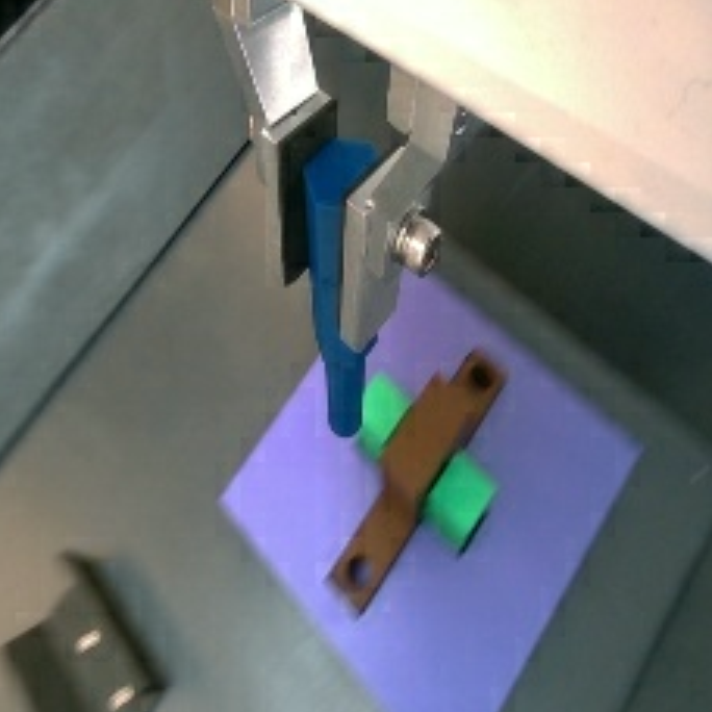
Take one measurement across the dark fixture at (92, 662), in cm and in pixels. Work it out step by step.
True span ≈ 9.5 cm
Endpoints: (30, 695), (137, 639)
Apparent span = √((137 - 30)² + (695 - 639)²) = 121 px
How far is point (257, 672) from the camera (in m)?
0.410
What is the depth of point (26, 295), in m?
0.504
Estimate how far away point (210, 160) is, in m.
0.565
